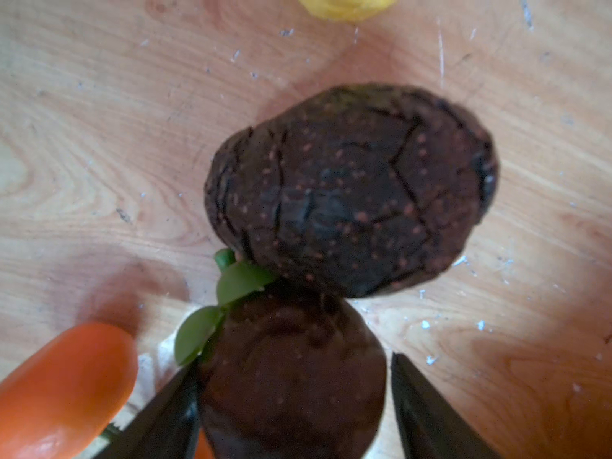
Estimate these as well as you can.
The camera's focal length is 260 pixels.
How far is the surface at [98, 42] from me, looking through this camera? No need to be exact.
9 cm

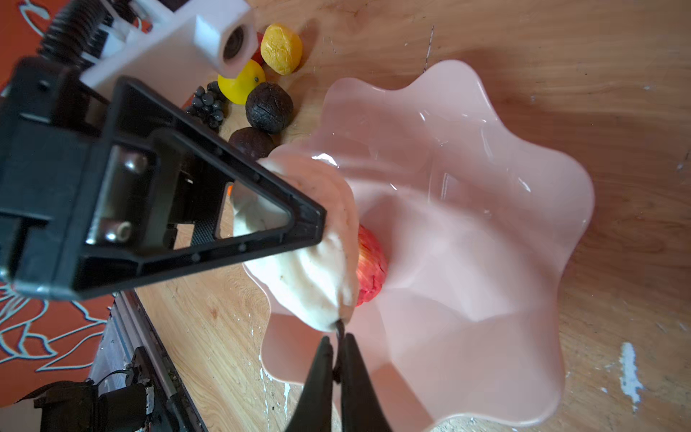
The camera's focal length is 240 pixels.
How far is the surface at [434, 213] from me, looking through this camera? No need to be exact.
20 cm

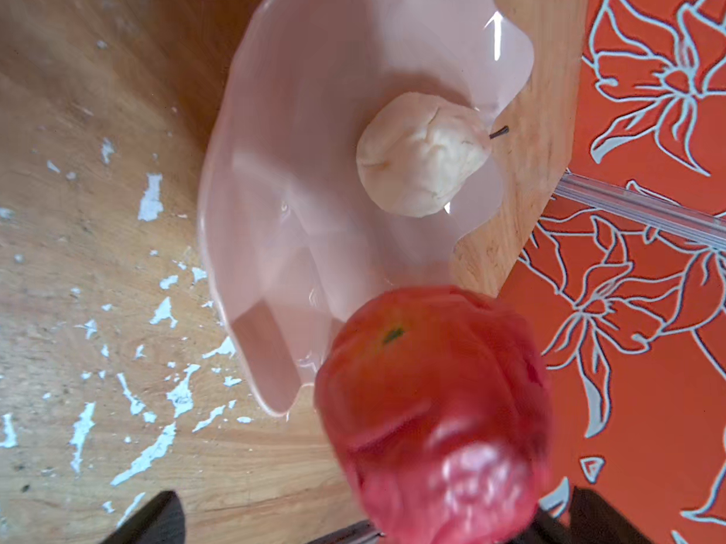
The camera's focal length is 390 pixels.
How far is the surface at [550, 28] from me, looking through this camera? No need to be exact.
44 cm

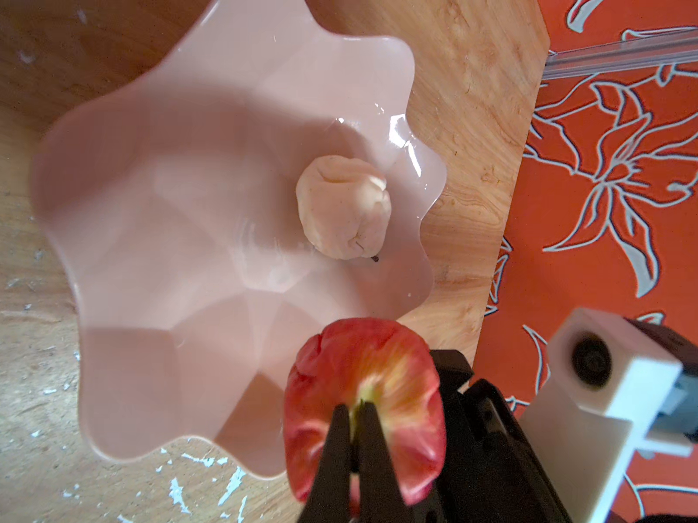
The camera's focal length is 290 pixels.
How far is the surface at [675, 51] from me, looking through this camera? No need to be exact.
48 cm

